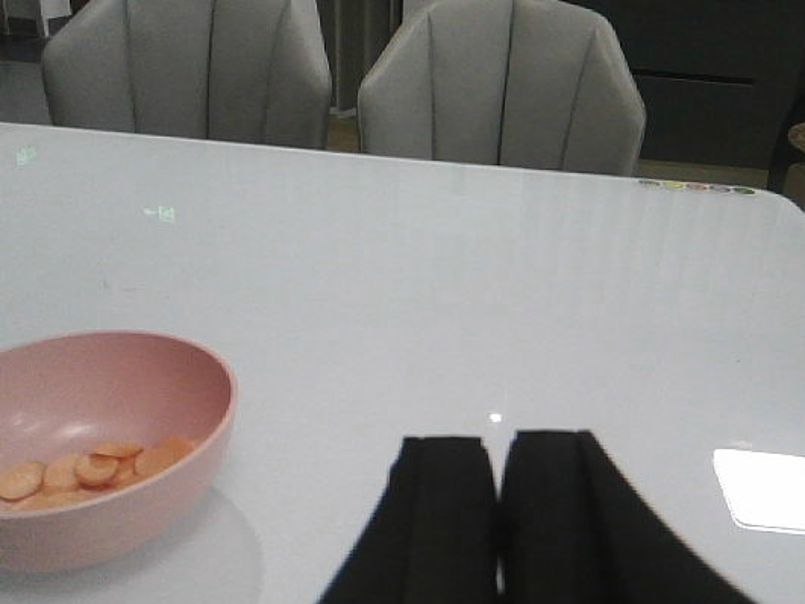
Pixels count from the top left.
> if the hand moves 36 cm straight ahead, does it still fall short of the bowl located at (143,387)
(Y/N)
N
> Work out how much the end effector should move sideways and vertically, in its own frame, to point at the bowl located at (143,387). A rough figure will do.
18 cm to the left, then 11 cm down
